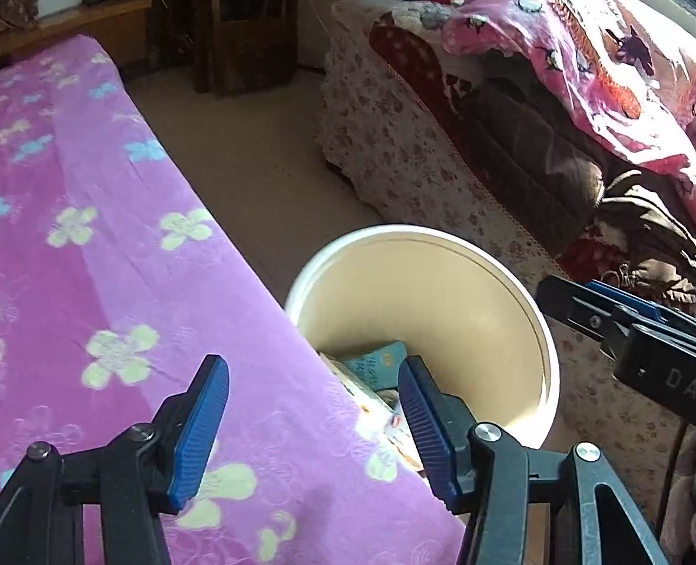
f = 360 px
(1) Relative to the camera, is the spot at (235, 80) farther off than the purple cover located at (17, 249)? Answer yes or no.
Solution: yes
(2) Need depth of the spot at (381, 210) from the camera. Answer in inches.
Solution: The depth is 34.7in.
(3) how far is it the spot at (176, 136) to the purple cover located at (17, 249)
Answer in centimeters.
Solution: Looks like 97.3cm.
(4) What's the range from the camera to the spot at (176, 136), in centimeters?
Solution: The depth is 97.2cm.
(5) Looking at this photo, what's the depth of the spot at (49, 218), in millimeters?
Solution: The depth is 182mm.
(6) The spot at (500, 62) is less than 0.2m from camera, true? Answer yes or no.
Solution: no
